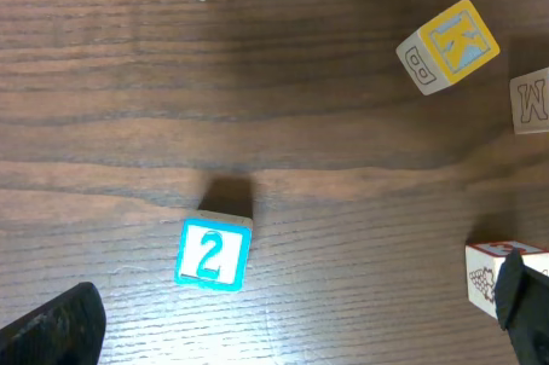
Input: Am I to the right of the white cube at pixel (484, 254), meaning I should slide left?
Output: no
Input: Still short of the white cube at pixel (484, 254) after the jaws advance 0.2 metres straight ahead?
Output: no
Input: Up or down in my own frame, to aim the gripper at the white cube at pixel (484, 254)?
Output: down
